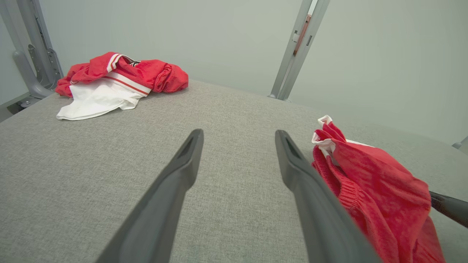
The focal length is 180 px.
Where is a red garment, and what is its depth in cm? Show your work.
Pixel: (156, 75)
Endpoints: (66, 74), (186, 73)
Size in the image = √((186 - 66)² + (74 - 73)²) = 120 px
True size ≈ 21.9 cm
Depth = focal length · true size / size in the image = 180 · 21.9 / 120 = 32.8 cm
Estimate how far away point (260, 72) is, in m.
0.729
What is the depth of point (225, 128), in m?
0.303
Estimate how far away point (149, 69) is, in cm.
33.8
